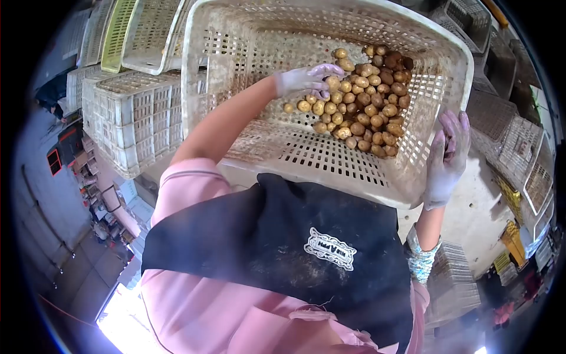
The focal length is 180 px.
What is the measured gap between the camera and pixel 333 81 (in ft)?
1.125

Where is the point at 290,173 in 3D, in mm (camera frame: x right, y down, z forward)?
(-3, -22, 341)

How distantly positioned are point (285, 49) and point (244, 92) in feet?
0.877

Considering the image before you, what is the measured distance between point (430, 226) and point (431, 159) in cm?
12.8

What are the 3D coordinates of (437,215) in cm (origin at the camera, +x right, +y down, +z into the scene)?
(26.7, 5.6, 24.8)

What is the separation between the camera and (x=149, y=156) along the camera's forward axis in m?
0.478

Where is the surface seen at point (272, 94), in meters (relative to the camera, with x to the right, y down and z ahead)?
(-0.041, -0.188, 0.341)

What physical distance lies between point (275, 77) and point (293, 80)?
39 millimetres

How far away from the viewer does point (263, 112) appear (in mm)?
558

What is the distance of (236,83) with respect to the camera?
45.5 centimetres

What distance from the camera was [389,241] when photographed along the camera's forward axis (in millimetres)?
225

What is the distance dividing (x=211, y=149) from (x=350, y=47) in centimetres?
45.9

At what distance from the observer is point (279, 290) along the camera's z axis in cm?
14.3

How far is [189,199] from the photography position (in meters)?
0.177

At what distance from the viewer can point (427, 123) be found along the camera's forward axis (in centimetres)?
29.2

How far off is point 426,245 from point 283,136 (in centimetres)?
43.7

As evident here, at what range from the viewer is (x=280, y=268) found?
157 mm
